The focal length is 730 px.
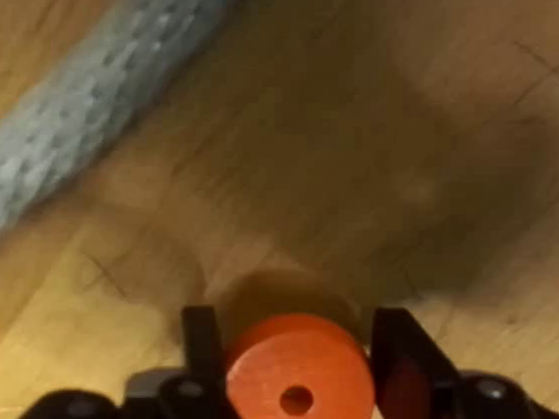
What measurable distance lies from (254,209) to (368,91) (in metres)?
0.04

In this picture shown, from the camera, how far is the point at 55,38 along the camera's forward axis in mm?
146

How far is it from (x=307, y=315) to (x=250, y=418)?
2.7 centimetres

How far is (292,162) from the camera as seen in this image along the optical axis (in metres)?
0.17

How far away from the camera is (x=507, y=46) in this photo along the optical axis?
0.534 ft

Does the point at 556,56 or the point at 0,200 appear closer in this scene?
the point at 0,200

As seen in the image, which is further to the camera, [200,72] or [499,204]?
[499,204]

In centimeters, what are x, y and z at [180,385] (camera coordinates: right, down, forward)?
(-1.7, 3.0, 12.3)

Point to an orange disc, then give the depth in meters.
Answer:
(262,390), 0.165 meters

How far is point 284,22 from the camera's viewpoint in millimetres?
153

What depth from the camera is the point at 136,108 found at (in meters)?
0.14

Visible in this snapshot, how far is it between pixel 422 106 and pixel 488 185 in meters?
0.03

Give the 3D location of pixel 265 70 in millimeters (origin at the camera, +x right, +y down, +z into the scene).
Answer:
(-3, -29, 156)

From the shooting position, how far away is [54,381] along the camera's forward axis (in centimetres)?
17.8

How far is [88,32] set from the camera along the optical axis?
5.77 inches

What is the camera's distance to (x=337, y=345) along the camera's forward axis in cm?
16.4

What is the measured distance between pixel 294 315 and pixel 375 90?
52 mm
